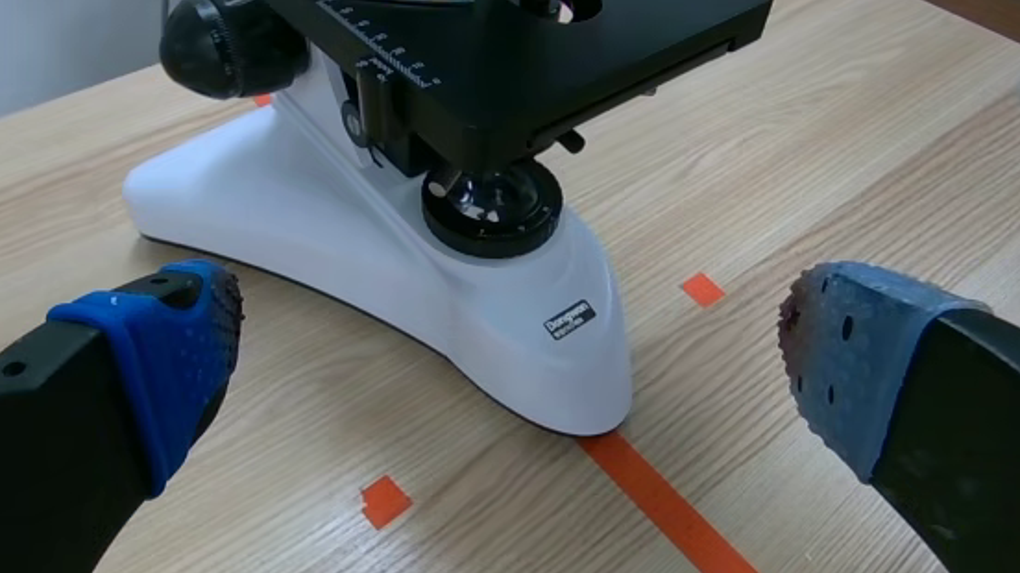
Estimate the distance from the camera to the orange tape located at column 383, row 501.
Approx. 12.7 inches.
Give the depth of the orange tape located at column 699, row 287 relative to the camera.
Approx. 16.1 inches.
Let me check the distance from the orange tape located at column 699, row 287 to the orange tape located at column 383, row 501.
Approx. 8.4 inches.
